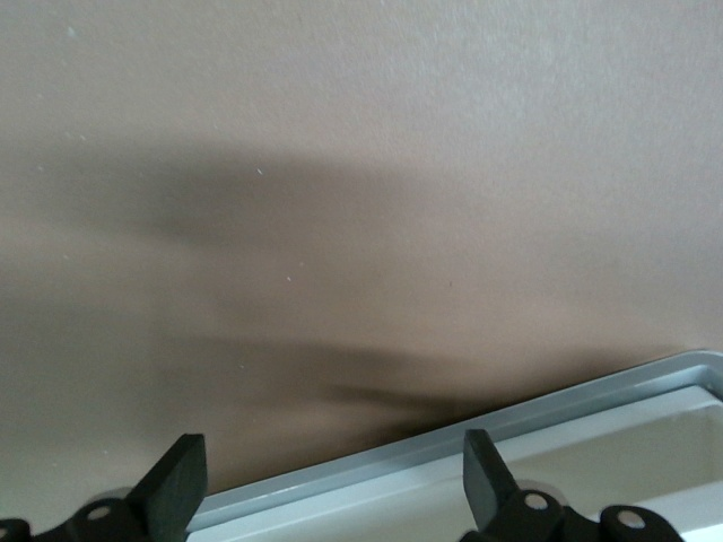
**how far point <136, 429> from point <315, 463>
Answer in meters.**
0.09 meters

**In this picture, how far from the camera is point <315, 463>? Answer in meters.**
0.22 meters

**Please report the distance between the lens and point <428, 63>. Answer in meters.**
0.16 meters

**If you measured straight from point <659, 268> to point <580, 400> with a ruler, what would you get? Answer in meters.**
0.07 meters

